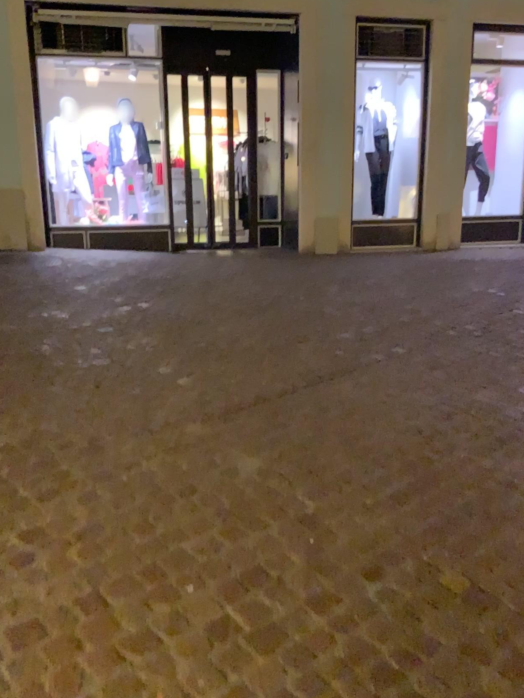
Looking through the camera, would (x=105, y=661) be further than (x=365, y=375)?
No

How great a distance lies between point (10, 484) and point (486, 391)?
8.13ft

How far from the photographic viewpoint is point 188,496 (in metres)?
2.57

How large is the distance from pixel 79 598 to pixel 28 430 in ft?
3.85

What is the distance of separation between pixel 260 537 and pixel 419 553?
54cm

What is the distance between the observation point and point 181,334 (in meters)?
4.38

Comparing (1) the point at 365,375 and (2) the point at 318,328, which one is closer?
(1) the point at 365,375

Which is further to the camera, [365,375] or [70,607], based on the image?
[365,375]

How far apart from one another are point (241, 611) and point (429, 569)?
2.14 ft

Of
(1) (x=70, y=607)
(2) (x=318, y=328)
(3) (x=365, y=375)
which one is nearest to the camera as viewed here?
(1) (x=70, y=607)

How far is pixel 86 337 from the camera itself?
4219 millimetres

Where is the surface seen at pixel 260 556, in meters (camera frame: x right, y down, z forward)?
(0.00, 0.69, 2.24)

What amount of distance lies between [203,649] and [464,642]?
2.43 feet

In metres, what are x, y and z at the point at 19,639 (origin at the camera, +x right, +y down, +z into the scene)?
(-0.66, 0.79, 1.84)

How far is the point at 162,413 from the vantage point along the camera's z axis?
10.7ft

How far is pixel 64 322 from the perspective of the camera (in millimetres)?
4494

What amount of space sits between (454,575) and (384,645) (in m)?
0.42

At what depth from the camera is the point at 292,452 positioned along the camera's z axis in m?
2.96

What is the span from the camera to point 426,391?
3659 mm

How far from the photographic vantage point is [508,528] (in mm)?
2493

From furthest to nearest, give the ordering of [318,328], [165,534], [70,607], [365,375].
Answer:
[318,328] → [365,375] → [165,534] → [70,607]

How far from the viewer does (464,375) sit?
390cm

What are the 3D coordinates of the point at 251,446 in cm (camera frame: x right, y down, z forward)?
(-5, 43, 300)
